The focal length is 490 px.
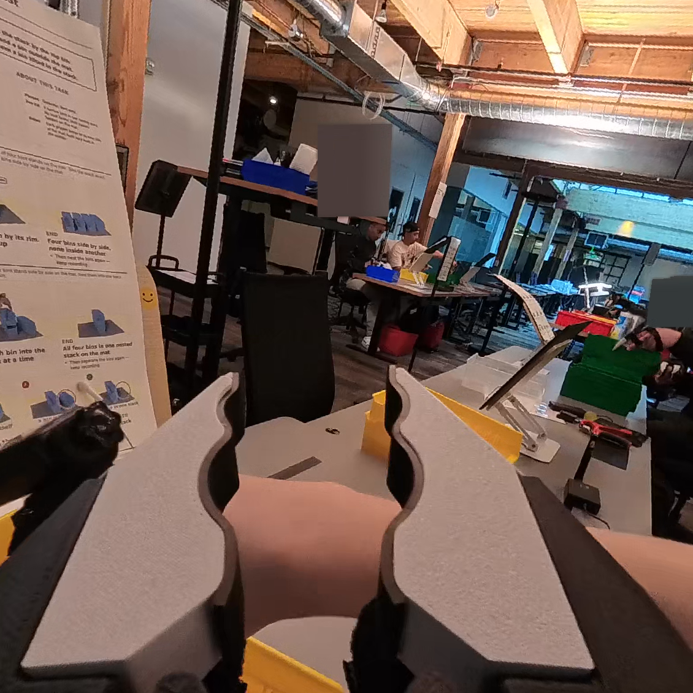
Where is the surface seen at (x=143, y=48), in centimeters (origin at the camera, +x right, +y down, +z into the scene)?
(-111.1, -157.9, 289.2)

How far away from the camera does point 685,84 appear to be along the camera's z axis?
17.340ft

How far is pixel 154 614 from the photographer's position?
62mm

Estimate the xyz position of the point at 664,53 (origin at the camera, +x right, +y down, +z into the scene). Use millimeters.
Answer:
(3086, -2786, 5524)

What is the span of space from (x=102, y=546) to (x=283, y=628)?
51.4cm

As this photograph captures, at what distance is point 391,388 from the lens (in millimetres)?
124

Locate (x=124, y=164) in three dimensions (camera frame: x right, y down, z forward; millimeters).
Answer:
(-1116, -878, 2562)

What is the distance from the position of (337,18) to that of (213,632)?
5.337 m

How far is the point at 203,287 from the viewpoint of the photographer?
2.240 metres

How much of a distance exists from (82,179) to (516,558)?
0.559 metres

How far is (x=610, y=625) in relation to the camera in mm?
64

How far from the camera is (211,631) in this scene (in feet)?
0.214

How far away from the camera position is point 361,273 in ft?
16.473

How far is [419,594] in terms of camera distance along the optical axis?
0.221ft

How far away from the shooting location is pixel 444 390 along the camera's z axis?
1785 millimetres
